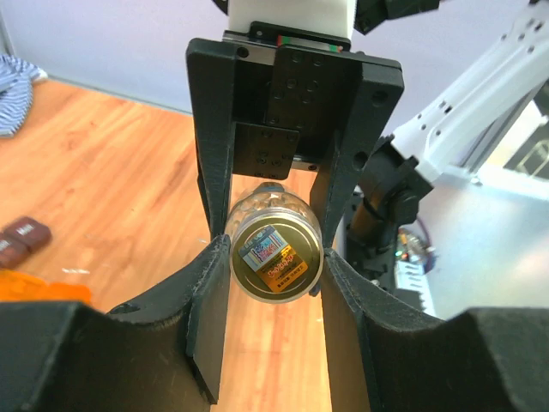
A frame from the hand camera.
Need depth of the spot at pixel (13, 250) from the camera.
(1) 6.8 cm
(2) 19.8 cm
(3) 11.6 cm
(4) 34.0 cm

4

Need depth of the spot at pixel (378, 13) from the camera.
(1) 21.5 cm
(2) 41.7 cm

1

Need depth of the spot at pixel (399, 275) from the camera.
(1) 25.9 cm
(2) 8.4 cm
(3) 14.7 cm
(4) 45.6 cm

4

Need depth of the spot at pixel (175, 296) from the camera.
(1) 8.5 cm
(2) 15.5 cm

1

